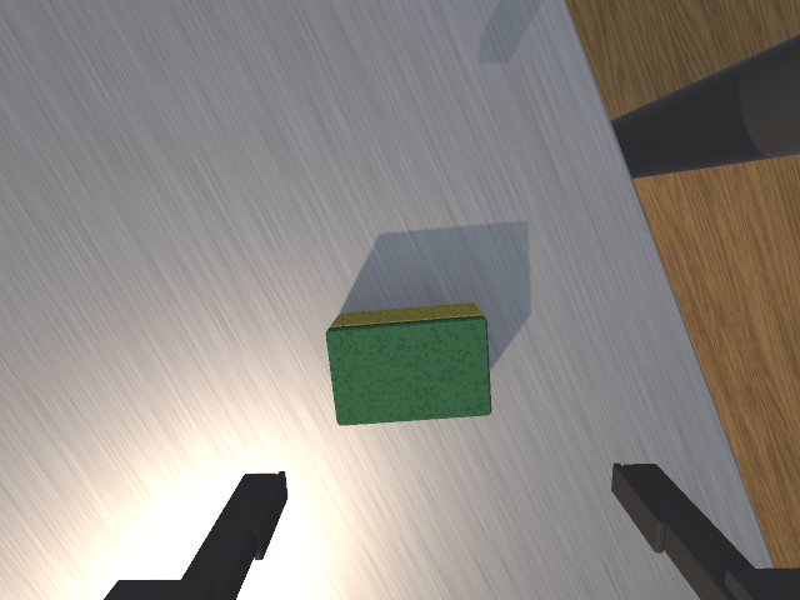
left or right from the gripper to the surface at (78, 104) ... left
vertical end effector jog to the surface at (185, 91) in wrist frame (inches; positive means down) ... -6
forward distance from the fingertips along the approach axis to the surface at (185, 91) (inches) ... 5
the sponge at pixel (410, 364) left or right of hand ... left
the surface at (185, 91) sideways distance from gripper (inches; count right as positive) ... -6
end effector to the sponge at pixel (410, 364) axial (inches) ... 4
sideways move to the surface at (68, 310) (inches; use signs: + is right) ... -9
